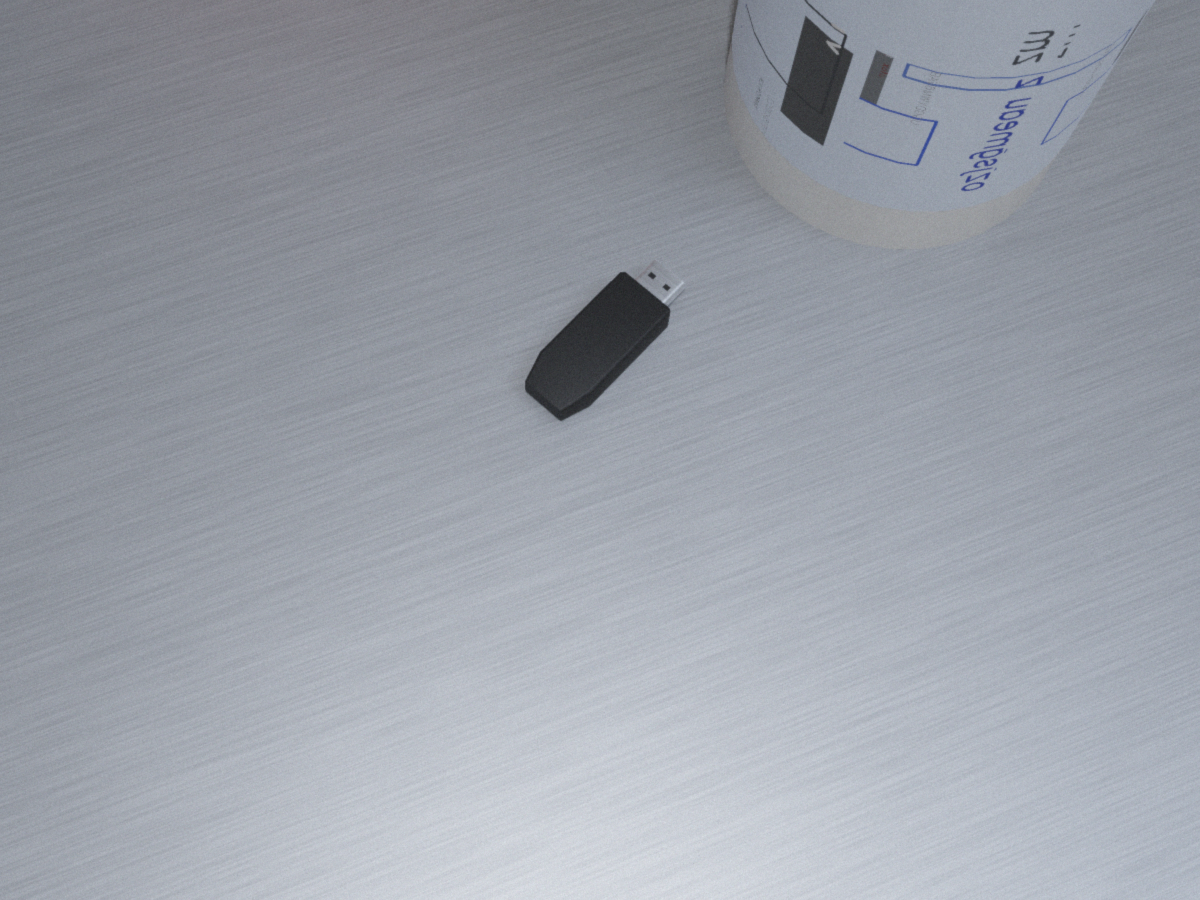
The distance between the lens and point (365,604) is 25 centimetres.
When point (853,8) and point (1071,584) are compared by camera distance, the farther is point (1071,584).
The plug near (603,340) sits 26 centimetres from the camera.
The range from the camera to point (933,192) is 25 centimetres.
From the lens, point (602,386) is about 26 centimetres away.
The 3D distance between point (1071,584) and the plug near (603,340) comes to 10 centimetres.
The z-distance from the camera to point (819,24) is 23 centimetres.
